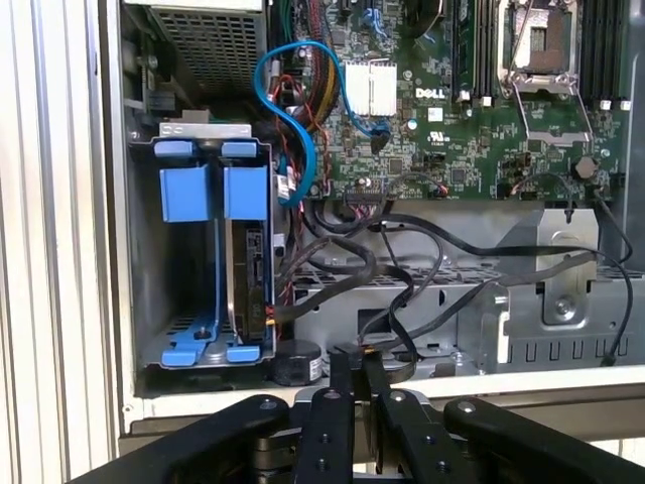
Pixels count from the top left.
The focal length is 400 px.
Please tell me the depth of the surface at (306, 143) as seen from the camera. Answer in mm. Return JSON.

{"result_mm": 234}

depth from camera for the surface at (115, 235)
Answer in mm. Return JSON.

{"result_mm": 184}

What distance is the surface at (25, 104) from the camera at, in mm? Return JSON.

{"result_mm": 322}

